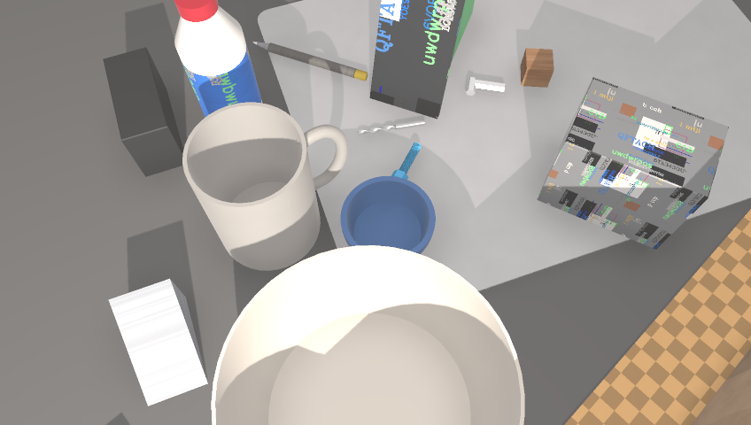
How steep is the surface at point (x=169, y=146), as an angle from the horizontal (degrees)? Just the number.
90
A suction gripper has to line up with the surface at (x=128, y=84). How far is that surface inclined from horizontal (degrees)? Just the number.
0
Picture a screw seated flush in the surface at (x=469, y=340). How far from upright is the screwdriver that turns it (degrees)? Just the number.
73
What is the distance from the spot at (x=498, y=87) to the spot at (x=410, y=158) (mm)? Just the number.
117
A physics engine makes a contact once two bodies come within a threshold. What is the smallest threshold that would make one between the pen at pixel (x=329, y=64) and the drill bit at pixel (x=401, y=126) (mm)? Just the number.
55
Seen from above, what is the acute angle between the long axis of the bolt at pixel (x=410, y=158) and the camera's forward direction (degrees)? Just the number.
27
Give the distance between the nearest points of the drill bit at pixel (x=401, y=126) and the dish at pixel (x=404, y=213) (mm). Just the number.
66
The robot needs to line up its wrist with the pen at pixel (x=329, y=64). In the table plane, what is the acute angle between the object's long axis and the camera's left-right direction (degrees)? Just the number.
21
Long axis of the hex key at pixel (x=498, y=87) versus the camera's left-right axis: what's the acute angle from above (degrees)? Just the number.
10
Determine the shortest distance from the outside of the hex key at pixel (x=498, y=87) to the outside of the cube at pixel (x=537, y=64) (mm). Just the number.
16
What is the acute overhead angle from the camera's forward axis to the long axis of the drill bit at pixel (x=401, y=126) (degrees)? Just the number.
80
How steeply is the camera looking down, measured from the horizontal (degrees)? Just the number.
63
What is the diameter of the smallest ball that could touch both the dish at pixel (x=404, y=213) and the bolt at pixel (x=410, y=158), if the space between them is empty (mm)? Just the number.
11
